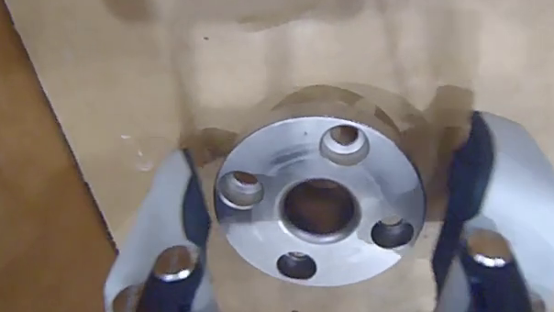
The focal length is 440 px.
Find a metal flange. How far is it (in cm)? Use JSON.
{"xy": [319, 198], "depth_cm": 12.0}
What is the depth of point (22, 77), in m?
0.121
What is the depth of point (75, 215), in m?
0.139
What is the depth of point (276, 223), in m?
0.115
